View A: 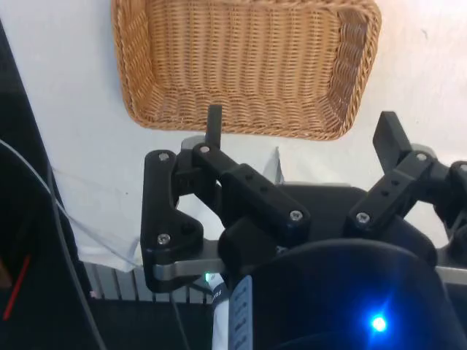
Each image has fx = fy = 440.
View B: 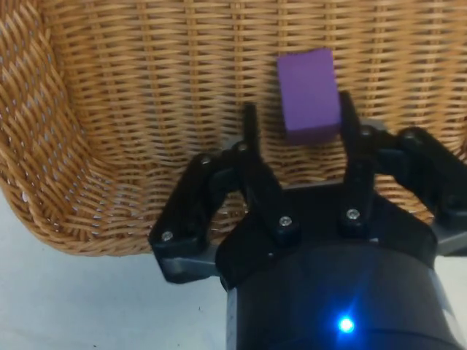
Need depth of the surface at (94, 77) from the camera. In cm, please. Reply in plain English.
From where the picture was taken, the surface at (94, 77) is about 25.9 cm away.
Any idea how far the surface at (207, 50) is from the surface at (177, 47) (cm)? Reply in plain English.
From the surface at (207, 50) to the surface at (177, 47) it is 1.7 cm.
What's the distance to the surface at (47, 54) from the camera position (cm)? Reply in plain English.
The distance between the camera and the surface at (47, 54) comes out to 24.8 cm.
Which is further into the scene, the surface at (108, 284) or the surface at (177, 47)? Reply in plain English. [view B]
Depth comparison of the surface at (108, 284) and the surface at (177, 47): the farther is the surface at (108, 284).
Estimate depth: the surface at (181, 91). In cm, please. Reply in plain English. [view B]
The distance between the camera and the surface at (181, 91) comes out to 26.3 cm.
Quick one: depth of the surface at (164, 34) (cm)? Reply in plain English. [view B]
The surface at (164, 34) sits 24.3 cm from the camera.
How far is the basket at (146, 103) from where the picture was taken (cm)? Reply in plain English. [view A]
From where the picture was taken, the basket at (146, 103) is about 59.1 cm away.
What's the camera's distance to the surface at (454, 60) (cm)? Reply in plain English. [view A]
The surface at (454, 60) sits 58.0 cm from the camera.
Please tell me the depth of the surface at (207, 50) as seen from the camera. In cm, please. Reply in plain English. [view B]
The z-distance from the camera to the surface at (207, 50) is 24.7 cm.
